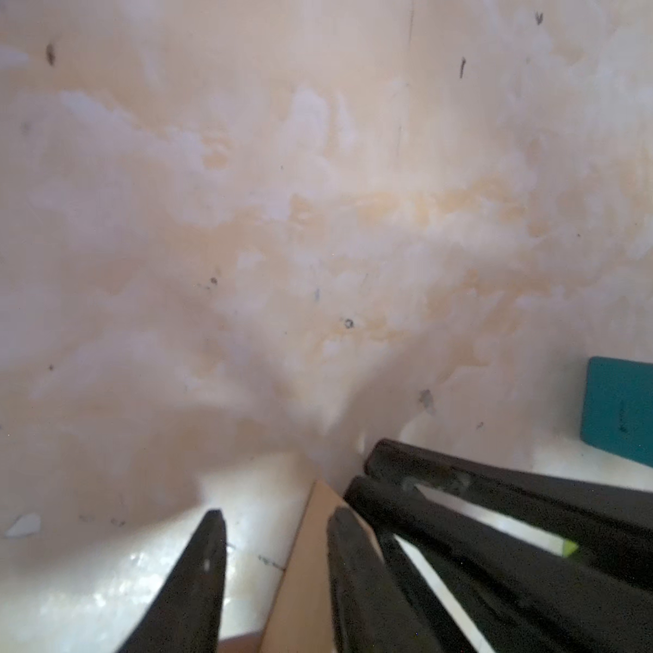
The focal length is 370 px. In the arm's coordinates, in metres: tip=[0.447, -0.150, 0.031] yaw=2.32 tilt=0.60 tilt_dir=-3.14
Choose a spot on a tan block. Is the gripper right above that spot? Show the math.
Tan block: at (304, 577)
Spot straight below the gripper: (252, 498)
Gap right in the picture ~ 0.013 m
Gap up in the picture ~ -0.021 m
Picture right, in the arm's axes = (cos(yaw), sin(yaw)) = (cos(2.32), sin(2.32)) = (-0.681, 0.732)
Picture up, in the arm's axes = (-sin(yaw), cos(yaw)) = (-0.732, -0.681)
Move = gap right * picture right + gap up * picture up = 0.013 * (-0.681, 0.732) + (-0.021) * (-0.732, -0.681) = (0.007, 0.024) m
New position = tip + move = (0.447, -0.150) + (0.007, 0.024) = (0.454, -0.126) m
Length of the move = sqrt(0.007**2 + 0.024**2) = 0.025 m
Lined up (within 0.02 m)? 0.025 >= 0.02, so no
